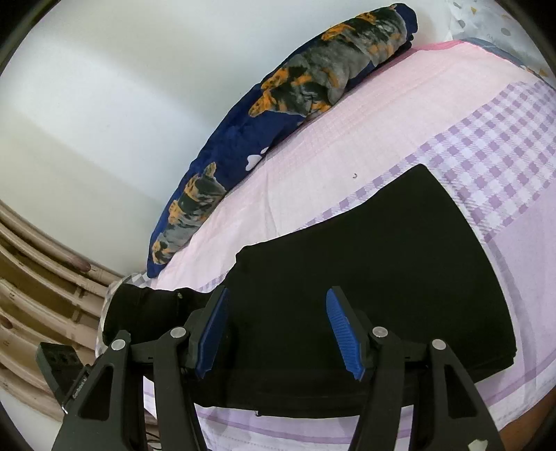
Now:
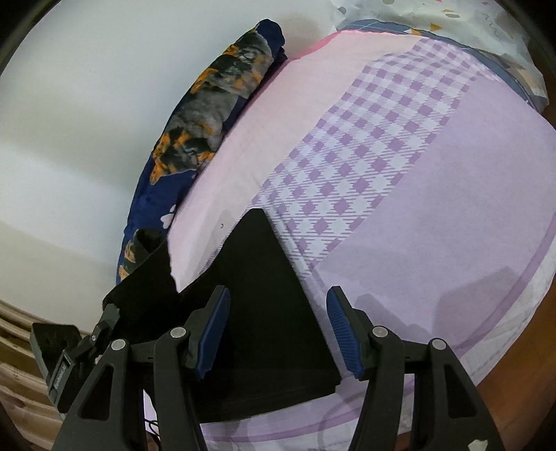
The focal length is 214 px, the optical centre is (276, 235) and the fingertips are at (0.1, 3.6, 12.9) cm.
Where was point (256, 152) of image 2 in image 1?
[403, 115]
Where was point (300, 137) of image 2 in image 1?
[457, 118]
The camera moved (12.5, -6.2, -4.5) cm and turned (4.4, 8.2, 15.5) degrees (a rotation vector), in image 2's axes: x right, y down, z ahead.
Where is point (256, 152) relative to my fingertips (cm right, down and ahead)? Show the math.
Match in image 1: (403, 115)
Lens distortion: too large to triangulate
Depth by eye ≈ 31.2 cm
Right of the camera ≈ -3.1 cm
Down from the camera ≈ -12.8 cm
Offset = (right, down, depth) − fingertips = (-3.1, -12.8, 31.2) − (0.1, 3.6, 12.9) = (-3.2, -16.4, 18.3) cm
If I closed now, would that point be between the fingertips? no
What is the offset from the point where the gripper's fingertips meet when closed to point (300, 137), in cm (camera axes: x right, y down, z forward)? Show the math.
Match in image 1: (457, 118)
Lens distortion: too large to triangulate
Depth by eye ≈ 24.6 cm
Right of the camera ≈ 2.9 cm
Down from the camera ≈ -12.1 cm
Offset = (right, down, depth) − fingertips = (2.9, -12.1, 24.6) − (0.1, 3.6, 12.9) = (2.8, -15.7, 11.7) cm
If I closed now, would that point be between the fingertips? no
